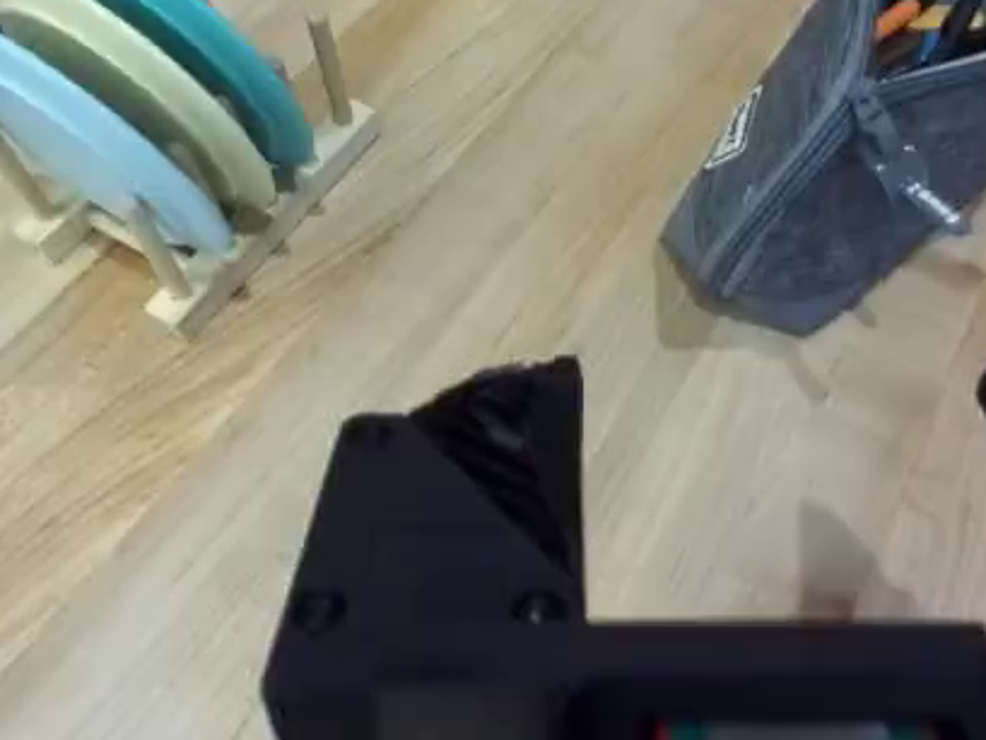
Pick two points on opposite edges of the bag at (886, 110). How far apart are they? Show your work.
Physical size ≈ 10.3 cm
Endpoints: (794, 35), (983, 189)
Apparent size = √((983 - 794)² + (189 - 35)²) = 244 px
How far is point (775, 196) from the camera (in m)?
0.310
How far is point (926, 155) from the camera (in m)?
0.335
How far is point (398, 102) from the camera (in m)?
0.409
